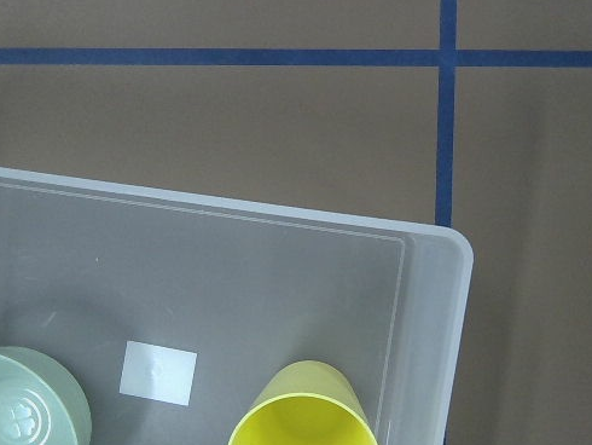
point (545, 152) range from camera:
33.6 centimeters
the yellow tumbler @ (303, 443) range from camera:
33.8 centimeters
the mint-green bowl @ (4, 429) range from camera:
36.6 centimeters
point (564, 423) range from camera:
34.6 centimeters
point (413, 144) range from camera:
34.0 centimeters
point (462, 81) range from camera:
33.6 centimeters
